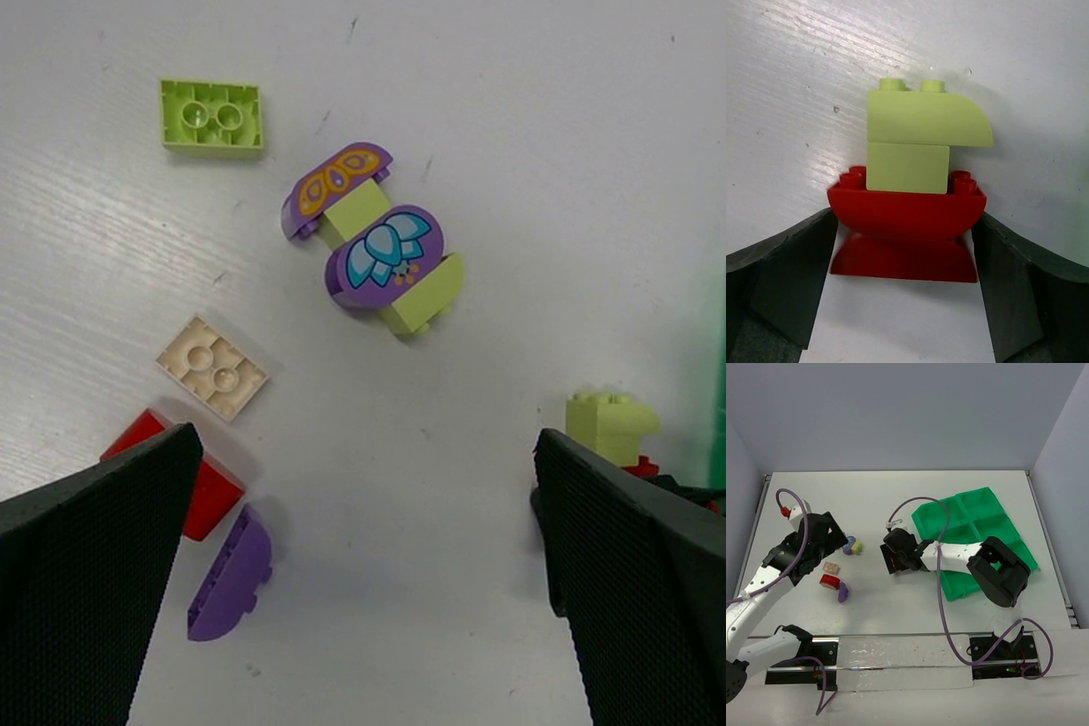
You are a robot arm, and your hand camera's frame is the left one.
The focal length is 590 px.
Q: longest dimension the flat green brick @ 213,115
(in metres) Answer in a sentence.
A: The longest measurement of the flat green brick @ 213,115 is around 0.048 m.
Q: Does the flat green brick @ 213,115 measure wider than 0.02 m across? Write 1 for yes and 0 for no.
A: 1
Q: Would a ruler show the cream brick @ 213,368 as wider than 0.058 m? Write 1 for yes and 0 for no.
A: 0
